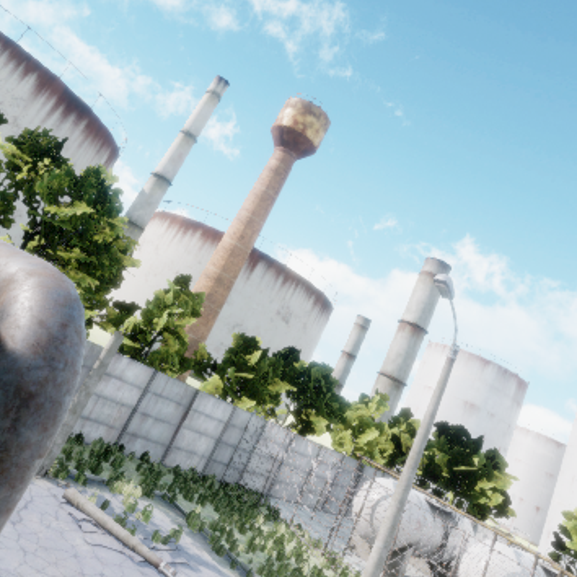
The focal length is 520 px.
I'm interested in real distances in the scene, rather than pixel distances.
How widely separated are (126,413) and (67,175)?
10.7 metres

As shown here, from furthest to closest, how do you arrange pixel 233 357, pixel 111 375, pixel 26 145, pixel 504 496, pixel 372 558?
pixel 504 496 → pixel 233 357 → pixel 111 375 → pixel 26 145 → pixel 372 558

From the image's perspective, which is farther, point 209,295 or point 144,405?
point 209,295

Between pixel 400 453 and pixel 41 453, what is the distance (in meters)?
44.7

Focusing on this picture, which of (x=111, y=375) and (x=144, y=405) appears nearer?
(x=111, y=375)

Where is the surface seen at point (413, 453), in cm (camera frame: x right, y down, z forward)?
(359, 461, 1600)

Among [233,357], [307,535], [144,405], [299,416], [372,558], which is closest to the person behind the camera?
[372,558]

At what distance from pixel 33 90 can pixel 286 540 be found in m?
72.9

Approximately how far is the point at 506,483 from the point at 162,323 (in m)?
29.2

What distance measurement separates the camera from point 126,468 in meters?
22.7

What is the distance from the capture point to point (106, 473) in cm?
2067

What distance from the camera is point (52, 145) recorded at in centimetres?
2050

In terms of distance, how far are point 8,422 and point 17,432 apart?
7 cm

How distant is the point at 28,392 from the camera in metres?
3.23

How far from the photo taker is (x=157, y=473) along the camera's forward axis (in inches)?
906

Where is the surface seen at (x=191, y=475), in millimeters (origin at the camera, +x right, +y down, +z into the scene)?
(-4598, 8551, 26357)

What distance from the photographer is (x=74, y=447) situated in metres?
20.2

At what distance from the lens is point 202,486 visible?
86.0 ft

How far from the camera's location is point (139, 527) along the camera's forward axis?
17262 mm

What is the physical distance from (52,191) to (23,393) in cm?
1790

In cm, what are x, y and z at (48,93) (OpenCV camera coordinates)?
(-3582, -2918, 7388)

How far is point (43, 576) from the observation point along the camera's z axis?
11822mm

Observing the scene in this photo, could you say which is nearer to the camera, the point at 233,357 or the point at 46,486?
the point at 46,486
